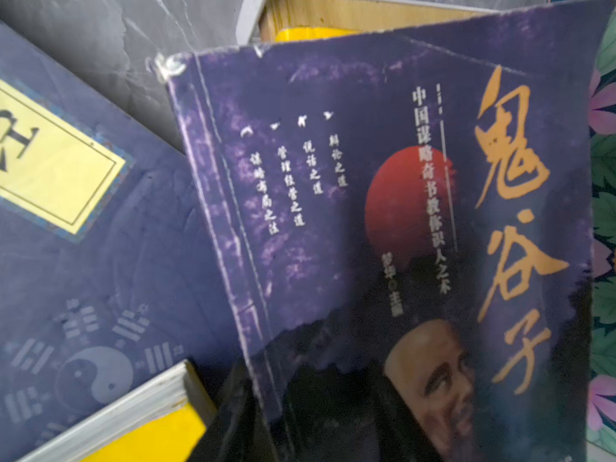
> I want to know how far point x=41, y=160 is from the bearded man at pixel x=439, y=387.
15.4 centimetres
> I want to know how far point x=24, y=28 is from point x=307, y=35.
10.1 centimetres
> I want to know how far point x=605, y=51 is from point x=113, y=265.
36.9 centimetres
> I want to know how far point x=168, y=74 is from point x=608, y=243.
34.3 centimetres
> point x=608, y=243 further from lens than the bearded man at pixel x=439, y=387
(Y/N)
Y
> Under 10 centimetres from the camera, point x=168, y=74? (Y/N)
Y
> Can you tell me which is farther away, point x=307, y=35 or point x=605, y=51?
point x=605, y=51
